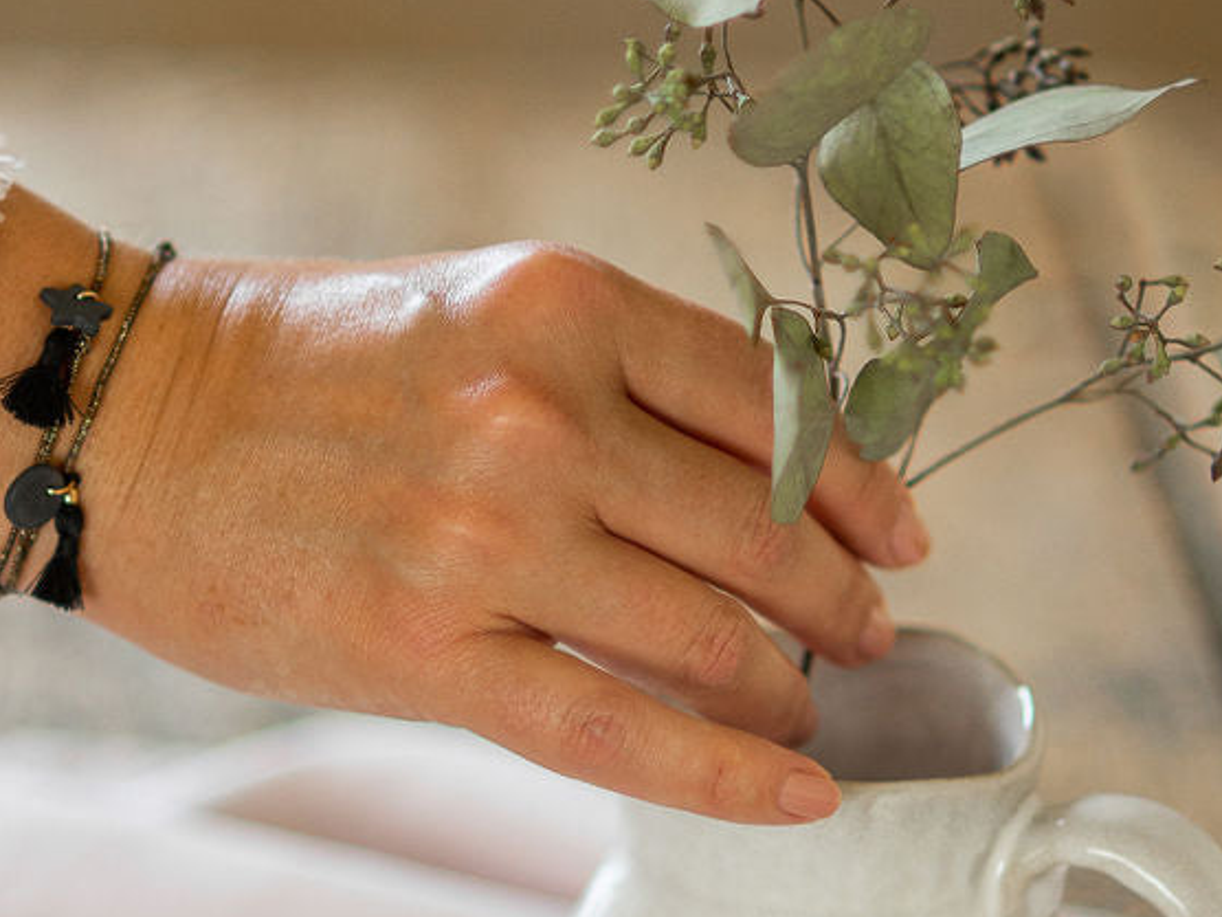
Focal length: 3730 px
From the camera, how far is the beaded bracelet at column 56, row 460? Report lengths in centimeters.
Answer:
64 cm.
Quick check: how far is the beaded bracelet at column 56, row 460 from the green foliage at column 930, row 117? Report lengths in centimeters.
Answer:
18 cm.
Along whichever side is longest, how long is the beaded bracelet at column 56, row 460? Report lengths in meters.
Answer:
0.06 m.
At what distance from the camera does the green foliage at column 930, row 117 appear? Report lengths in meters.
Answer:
0.55 m.
